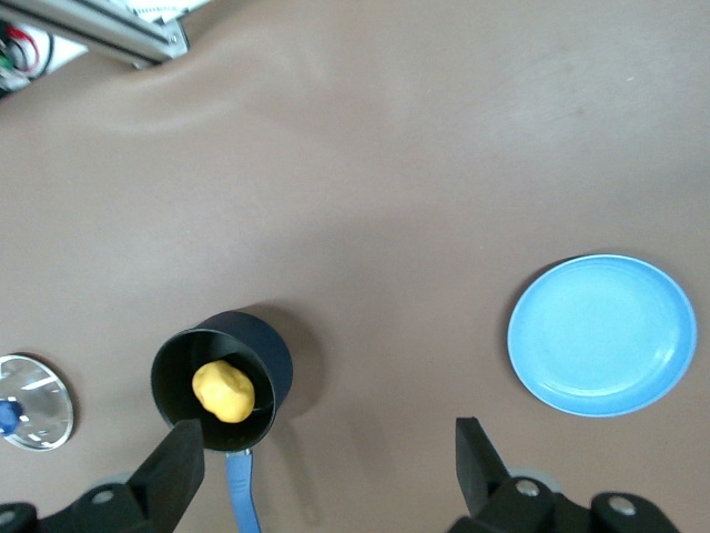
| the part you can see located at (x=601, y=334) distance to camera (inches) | 19.7 |
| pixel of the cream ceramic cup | Cream ceramic cup not visible. |
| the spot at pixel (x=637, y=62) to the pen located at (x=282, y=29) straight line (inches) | No pen in this image. |
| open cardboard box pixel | Not in the image. |
